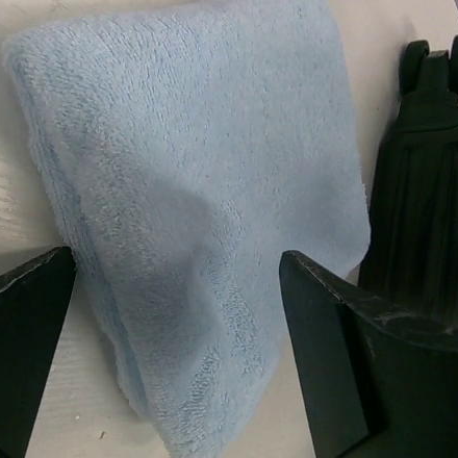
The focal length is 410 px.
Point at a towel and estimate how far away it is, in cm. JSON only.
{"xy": [196, 187], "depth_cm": 15.8}
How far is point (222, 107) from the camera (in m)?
0.17
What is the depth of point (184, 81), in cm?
15.4
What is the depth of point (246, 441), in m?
0.24
